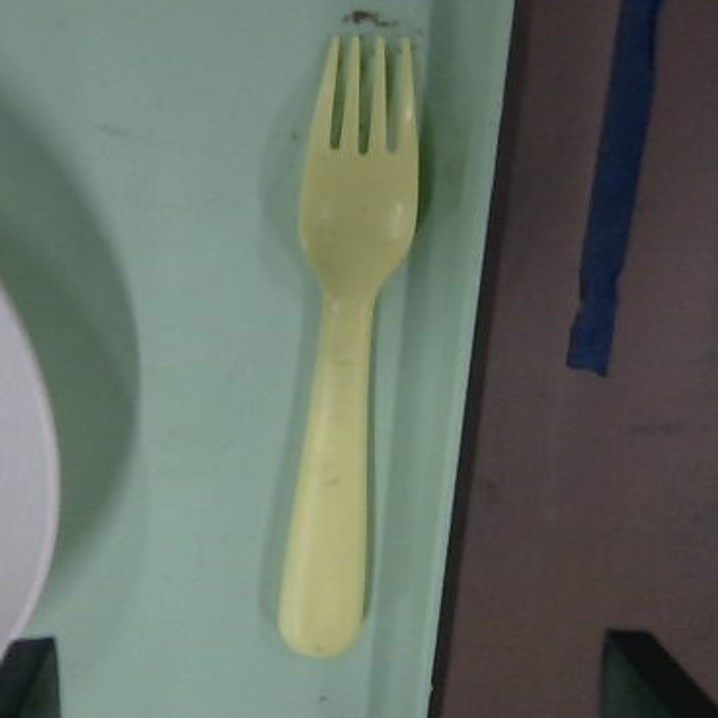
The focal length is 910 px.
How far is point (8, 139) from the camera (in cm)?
20.6
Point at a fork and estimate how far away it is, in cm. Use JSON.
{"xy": [359, 190], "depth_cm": 19.9}
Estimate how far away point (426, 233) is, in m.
0.210
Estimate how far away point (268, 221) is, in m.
0.211
